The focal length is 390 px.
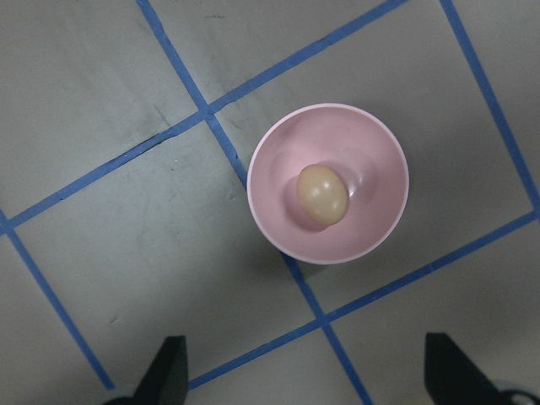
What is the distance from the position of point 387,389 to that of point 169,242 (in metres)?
0.276

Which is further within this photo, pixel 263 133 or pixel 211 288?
pixel 211 288

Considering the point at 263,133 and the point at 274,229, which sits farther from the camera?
the point at 263,133

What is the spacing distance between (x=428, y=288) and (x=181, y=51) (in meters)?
0.333

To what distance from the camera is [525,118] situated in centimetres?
36.4

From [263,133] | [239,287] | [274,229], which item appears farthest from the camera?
[239,287]

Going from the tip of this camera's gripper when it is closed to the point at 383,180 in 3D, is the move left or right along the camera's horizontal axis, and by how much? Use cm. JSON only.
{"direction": "right", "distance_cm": 8.7}

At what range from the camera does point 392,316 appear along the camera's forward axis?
39.9 cm

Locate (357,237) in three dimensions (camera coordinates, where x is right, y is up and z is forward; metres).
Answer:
(0.075, -0.032, 0.349)

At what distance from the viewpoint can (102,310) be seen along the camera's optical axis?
407 mm

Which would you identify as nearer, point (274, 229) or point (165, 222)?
point (274, 229)

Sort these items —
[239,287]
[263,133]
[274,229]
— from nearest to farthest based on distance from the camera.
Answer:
[274,229], [263,133], [239,287]

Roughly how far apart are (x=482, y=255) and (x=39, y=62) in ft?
1.536

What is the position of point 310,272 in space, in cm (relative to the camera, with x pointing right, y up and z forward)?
(3.8, -7.2, 39.5)

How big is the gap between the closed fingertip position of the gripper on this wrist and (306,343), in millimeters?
263

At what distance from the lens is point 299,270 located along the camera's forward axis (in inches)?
15.55

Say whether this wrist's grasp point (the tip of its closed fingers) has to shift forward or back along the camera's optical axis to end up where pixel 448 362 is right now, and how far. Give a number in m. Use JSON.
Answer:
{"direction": "back", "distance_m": 0.035}

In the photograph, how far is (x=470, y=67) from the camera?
359mm

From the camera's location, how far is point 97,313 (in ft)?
1.337

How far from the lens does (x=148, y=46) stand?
36.5cm

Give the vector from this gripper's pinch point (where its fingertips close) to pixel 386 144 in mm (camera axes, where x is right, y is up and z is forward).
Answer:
(83, 106, 168)

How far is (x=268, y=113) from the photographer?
371 mm

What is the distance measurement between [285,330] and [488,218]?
231 millimetres

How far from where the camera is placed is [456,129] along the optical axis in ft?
1.208

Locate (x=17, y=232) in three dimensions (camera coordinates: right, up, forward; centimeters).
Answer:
(-26.1, -3.1, 39.6)

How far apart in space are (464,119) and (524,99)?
5.7 cm

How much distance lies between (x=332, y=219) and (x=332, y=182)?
33mm
